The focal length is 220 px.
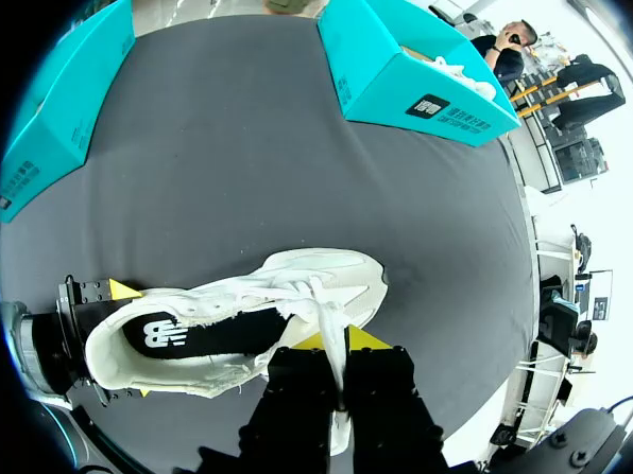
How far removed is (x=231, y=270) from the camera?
0.221 meters

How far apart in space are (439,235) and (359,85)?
0.252m

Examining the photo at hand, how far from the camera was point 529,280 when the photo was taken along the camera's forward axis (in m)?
0.432

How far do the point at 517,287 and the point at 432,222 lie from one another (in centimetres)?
38.7

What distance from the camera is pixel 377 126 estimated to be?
30.5 centimetres

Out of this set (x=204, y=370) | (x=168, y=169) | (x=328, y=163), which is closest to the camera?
(x=204, y=370)

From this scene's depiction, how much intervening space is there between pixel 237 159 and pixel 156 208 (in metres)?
0.110

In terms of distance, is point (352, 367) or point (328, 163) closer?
point (352, 367)

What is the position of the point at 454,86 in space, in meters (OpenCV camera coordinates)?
(0.172, -0.204, 0.202)

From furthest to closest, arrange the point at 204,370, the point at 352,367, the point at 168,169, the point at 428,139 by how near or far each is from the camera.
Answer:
the point at 428,139 > the point at 168,169 > the point at 204,370 > the point at 352,367

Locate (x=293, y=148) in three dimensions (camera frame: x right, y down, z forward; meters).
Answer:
(-0.030, -0.108, 0.260)

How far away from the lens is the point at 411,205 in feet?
0.993

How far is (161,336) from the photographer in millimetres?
156

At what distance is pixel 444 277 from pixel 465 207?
5.89 inches

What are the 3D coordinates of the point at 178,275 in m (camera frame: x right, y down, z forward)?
(-0.148, 0.039, 0.203)

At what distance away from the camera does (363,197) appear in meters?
0.280

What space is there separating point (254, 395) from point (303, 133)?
0.326m

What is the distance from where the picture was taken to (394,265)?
11.01 inches

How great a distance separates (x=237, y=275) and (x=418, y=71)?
0.306 metres

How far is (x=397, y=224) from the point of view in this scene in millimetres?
290

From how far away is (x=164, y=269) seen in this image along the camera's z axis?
0.651 feet

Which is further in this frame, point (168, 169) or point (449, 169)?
point (449, 169)

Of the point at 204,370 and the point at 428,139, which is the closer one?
the point at 204,370
